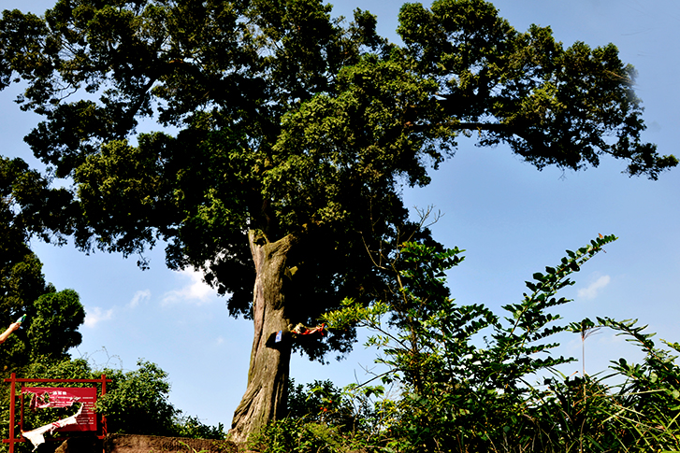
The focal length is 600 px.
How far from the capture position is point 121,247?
14.4 meters

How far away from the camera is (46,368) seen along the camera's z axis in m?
11.6

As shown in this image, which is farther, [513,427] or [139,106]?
[139,106]

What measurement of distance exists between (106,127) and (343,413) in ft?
37.0

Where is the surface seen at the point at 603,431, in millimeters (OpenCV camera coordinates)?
(1430, 1112, 3267)

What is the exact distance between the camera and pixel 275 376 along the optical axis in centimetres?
1213

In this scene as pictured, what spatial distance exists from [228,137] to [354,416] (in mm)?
9353

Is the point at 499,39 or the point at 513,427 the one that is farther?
the point at 499,39

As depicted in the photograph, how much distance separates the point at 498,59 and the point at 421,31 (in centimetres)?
177

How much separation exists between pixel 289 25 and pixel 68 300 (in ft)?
30.2

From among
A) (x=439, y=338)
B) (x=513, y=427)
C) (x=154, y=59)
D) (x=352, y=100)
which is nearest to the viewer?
(x=513, y=427)

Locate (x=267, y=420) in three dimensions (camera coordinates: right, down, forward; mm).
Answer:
(-1413, 3819, 11659)

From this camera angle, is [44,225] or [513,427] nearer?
[513,427]

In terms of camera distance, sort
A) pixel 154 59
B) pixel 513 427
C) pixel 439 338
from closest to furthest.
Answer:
pixel 513 427
pixel 439 338
pixel 154 59

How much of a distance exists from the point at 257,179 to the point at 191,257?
3.33 meters

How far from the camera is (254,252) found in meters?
13.5

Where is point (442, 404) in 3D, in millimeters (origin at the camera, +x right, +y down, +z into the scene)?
(641, 1115, 3735)

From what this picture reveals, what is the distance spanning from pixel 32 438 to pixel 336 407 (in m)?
5.25

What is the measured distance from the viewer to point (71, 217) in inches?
553

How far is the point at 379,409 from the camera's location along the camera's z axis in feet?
15.1

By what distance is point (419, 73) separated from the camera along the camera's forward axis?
1337cm

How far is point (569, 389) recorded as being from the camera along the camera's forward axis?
357cm

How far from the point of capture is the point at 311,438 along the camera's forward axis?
563cm
